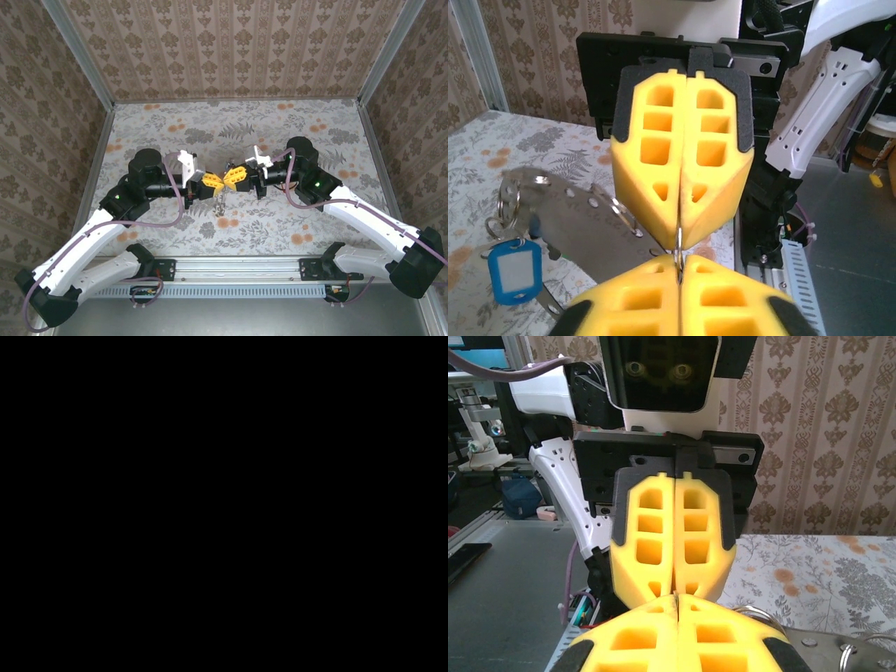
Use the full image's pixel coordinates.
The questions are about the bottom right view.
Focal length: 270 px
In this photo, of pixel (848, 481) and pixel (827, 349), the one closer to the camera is pixel (827, 349).
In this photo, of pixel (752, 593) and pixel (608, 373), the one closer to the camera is pixel (608, 373).
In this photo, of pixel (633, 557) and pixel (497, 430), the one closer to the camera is pixel (633, 557).
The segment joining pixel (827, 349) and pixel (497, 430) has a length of 122.6 centimetres.
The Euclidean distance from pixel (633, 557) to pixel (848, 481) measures 72.5 centimetres.
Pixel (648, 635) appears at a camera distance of 7.1 centimetres.
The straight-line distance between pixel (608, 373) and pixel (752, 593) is 50.5 centimetres.
